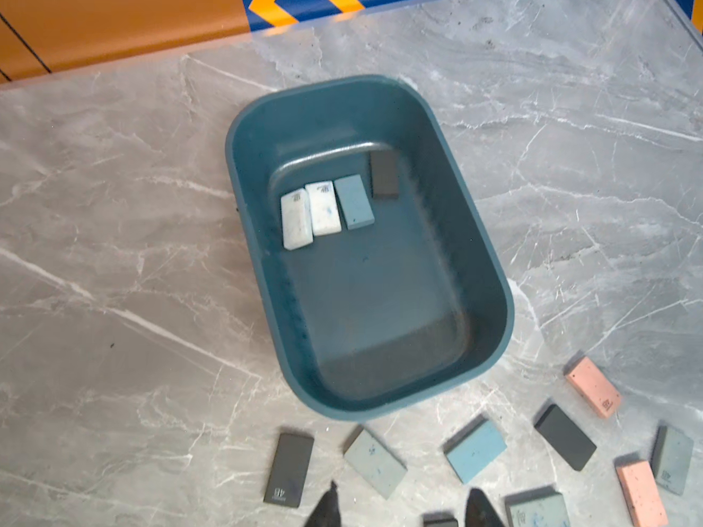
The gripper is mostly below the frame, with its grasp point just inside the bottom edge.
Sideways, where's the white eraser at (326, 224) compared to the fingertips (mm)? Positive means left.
+68
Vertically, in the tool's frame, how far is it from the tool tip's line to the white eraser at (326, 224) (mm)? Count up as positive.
+8
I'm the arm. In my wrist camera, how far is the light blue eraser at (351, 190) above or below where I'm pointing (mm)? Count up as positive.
+31
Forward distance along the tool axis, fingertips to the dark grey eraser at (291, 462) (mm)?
122
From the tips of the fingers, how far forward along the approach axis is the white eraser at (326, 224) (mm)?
246
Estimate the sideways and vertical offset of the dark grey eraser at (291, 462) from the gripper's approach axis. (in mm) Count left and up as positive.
(+83, -124)
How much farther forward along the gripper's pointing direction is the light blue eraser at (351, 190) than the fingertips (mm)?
270
